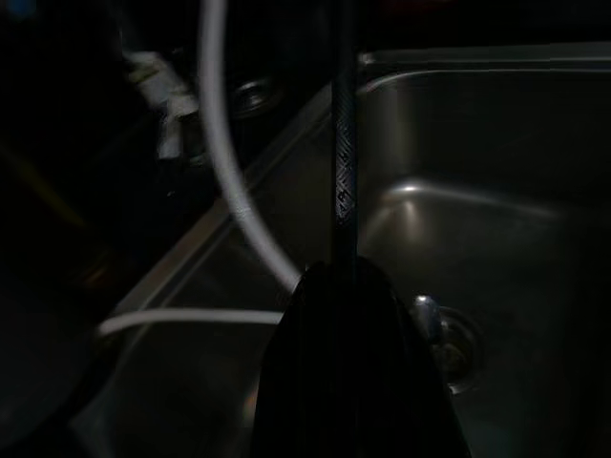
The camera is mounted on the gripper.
(1) What distance separates the point at (444,347) from the camera? No need to be exact.
Solution: 0.43 m
(2) Work out how far the point at (371,234) is from the camera's viewpoint. No need to be exact.
Solution: 0.53 m
(3) Measure how far the point at (36,422) and the thin black ridged stick located at (344,171) are from each other. No need to be exact.
Solution: 0.26 m
(4) the depth at the thin black ridged stick located at (344,171)? No need to be exact.
Solution: 0.09 m
(5) Checking: how far is the point at (36,422) from my camera right now? No need to be exact.
Solution: 0.23 m
(6) does the camera sit more than 0.6 m from the point at (449,330)
Solution: no
